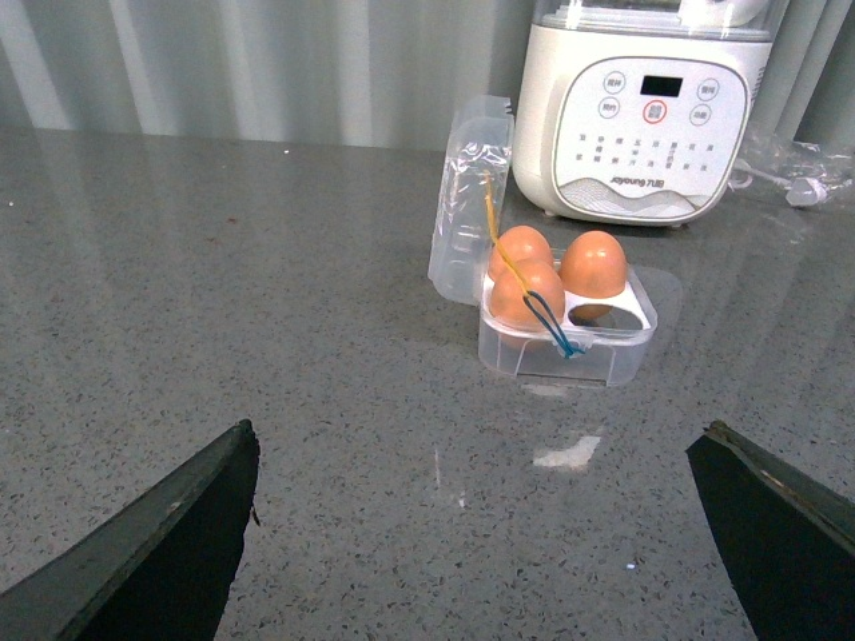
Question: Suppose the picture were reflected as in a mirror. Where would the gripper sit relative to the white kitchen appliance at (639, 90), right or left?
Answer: right

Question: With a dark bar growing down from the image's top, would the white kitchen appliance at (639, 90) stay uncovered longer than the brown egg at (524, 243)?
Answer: no

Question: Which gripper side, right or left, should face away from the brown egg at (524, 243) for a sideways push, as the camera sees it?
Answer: left

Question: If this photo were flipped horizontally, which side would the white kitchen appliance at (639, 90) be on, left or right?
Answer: left

